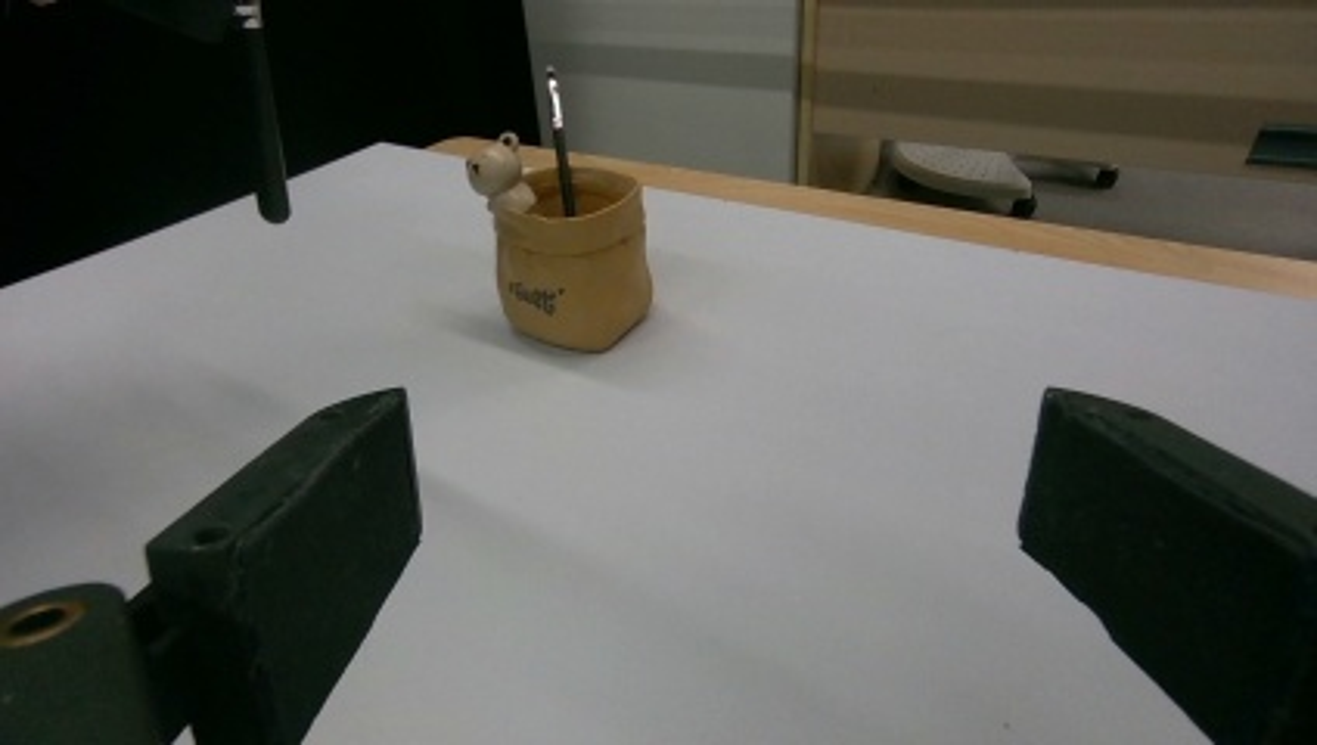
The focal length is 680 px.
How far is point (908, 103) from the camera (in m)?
1.403
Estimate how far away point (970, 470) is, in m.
0.269
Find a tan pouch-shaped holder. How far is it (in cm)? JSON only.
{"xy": [573, 268], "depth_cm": 32.7}
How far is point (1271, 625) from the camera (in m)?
0.064
